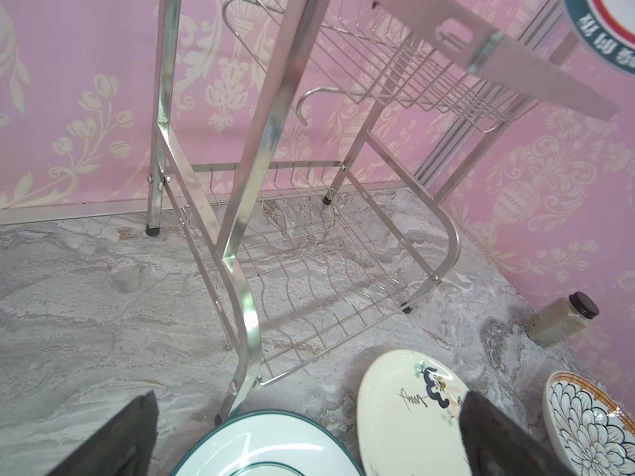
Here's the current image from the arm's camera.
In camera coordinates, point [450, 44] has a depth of 109 mm.
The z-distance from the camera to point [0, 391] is 240 mm.
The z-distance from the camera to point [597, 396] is 511 mm.
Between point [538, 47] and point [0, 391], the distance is 936 mm.
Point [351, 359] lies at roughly 401 mm from the camera.
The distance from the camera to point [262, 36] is 364 mm.
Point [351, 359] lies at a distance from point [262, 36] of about 384 mm.
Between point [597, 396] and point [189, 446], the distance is 604 mm.
